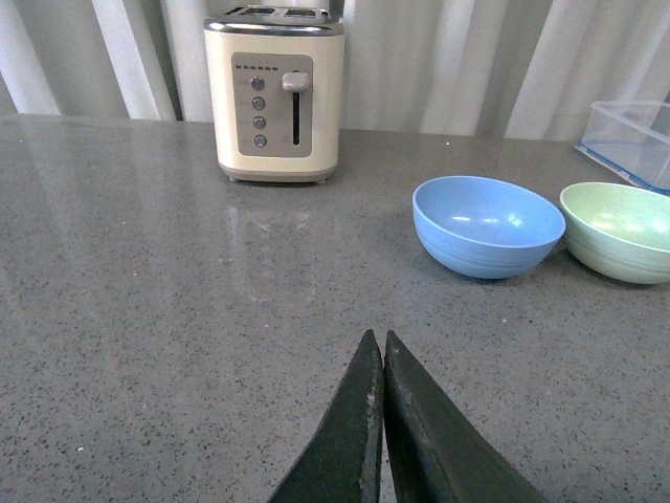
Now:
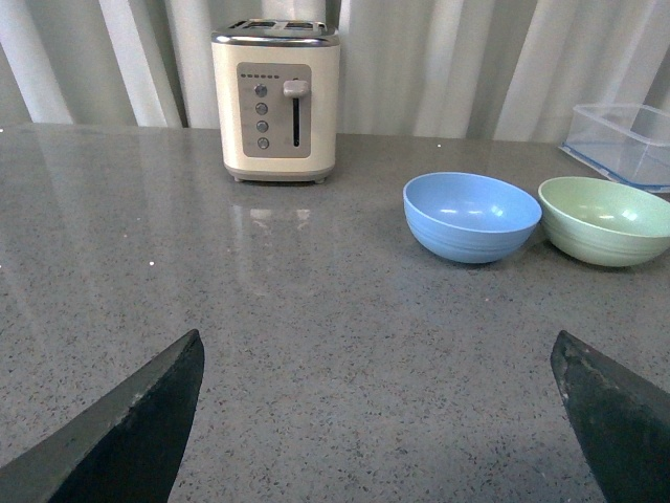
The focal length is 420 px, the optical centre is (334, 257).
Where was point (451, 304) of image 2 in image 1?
[465, 326]
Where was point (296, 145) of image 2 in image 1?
[296, 143]
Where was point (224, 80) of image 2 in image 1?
[218, 71]
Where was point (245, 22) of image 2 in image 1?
[242, 8]
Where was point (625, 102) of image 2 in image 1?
[645, 99]
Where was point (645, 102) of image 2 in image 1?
[667, 99]
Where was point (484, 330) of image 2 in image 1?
[502, 358]
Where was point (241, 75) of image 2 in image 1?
[236, 67]
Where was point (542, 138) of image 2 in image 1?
[557, 137]
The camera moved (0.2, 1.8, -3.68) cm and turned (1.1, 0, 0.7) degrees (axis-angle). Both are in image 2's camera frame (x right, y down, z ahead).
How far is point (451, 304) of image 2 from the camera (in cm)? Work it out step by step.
In image 1: (465, 326)
Lens distortion: small
With the camera's turn undone = (465, 326) rotated by (-1.1, 0, -0.7) degrees = (466, 333)
Parallax in y = 333 - 304 = 29 px
Pixels from centre = 333 - 257 = 76 px
Depth = (focal length × move down - pixels from centre × move ahead) / parallax = (420 × 1.8 - 76 × (-3.68)) / 29 = (756 - (-279.68)) / 29 = 1035.68 / 29 = 35.7 cm
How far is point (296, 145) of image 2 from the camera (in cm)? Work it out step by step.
In image 1: (296, 143)
Lens distortion: small
With the camera's turn undone = (296, 143) rotated by (-1.1, 0, -0.7) degrees = (295, 152)
Parallax in y = 152 - 145 = 7 px, too small to triangulate
Depth ≈ 52.2 cm
